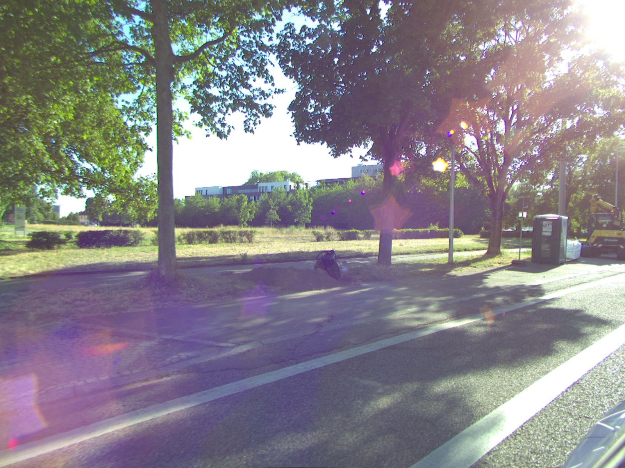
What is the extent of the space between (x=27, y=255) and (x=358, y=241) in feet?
57.9

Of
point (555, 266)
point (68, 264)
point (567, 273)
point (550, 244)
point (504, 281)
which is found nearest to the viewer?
point (68, 264)

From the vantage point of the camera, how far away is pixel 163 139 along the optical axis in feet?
25.7

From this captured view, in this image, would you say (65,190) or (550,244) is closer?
(550,244)

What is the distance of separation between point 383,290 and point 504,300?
2678 mm

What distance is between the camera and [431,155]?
61.9 feet

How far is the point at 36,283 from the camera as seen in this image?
8528 millimetres

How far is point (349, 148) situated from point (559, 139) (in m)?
13.5

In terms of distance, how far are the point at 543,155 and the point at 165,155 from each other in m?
18.2

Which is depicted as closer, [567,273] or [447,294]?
[447,294]

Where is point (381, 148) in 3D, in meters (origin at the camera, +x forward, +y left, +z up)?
(15.48, -2.71, 3.26)

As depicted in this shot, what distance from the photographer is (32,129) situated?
516 inches

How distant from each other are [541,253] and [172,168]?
1818 centimetres

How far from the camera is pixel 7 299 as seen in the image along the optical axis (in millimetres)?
6706

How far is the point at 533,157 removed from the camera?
19.1 meters

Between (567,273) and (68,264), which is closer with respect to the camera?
(68,264)

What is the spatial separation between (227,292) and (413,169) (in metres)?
13.5

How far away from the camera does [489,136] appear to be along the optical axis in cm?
1941

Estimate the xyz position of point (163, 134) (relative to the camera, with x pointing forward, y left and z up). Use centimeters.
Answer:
(781, 306, 196)

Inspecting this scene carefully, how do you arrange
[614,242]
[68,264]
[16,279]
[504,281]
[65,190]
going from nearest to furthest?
[16,279]
[68,264]
[504,281]
[65,190]
[614,242]

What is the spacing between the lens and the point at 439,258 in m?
16.9

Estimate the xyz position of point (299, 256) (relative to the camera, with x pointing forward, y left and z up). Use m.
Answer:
(15.68, 0.54, -0.88)

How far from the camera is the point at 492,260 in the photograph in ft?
55.7
